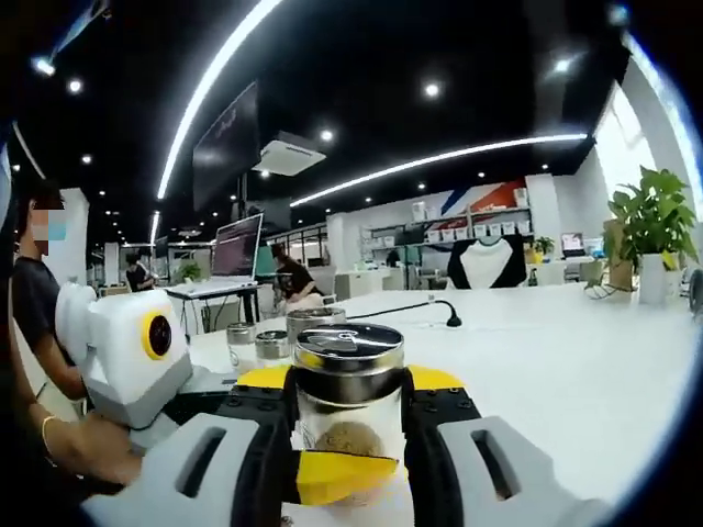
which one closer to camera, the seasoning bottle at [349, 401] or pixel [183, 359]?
That's the seasoning bottle at [349, 401].
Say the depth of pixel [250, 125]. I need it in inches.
It's roughly 24.0 in from the lens.
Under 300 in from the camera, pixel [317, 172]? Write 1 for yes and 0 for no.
1
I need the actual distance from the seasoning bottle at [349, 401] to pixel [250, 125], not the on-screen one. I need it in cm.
Roughly 79.6 cm.
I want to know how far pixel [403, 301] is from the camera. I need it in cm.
Its depth is about 89.0 cm.
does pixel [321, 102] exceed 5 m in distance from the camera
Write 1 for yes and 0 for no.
0
